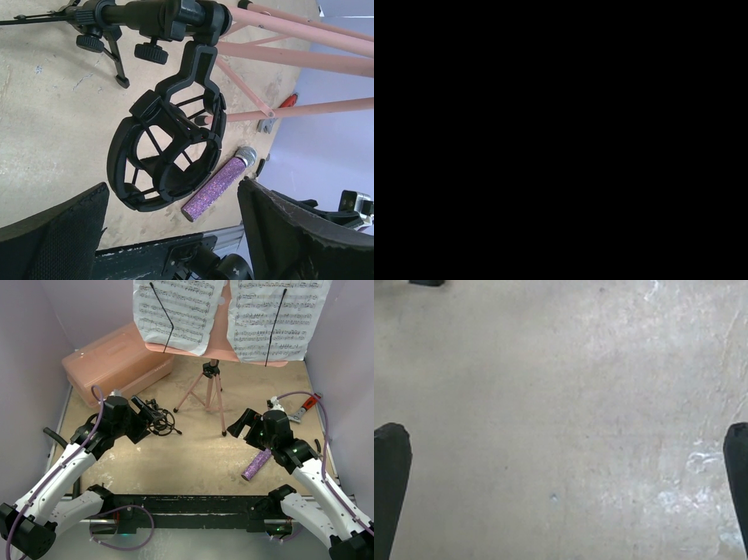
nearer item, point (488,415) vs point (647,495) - Point (647,495)
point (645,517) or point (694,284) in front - Point (694,284)
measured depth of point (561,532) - 36.3 cm
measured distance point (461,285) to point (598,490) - 16.5 cm
